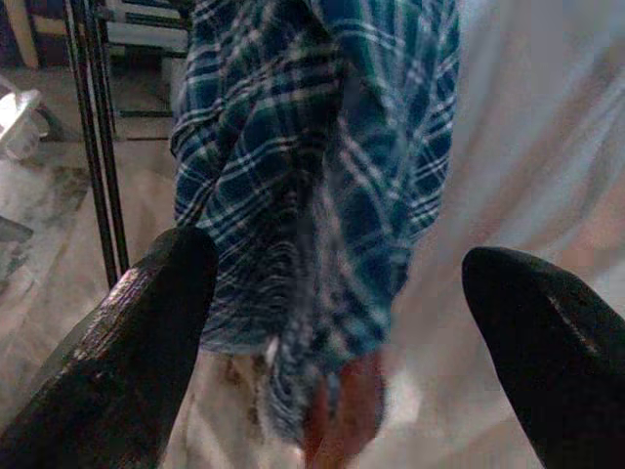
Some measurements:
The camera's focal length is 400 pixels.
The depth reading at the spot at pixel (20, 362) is 0.672m.
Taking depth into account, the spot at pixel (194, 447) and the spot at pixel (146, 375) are 0.686m apart.
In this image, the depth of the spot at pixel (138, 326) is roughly 0.061m.
